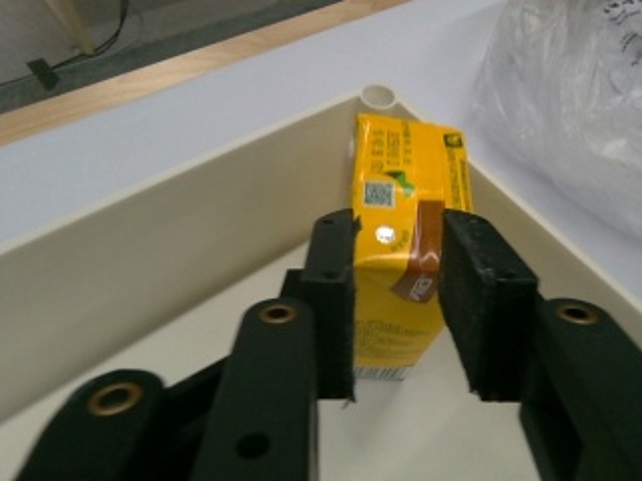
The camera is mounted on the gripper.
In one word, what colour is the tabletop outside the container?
White

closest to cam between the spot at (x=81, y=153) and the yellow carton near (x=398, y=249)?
the yellow carton near (x=398, y=249)

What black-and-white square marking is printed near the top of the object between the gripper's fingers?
It is a QR code.

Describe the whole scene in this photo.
A black two-fingered gripper reaches into an off-white, open container, with its fingers on either side of a small yellow carton standing in the corner. The container rests on a pale tabletop with a wooden edge, and a clear, crumpled plastic bag lies to the right. A grey floor with a dark cable is visible beyond the table.

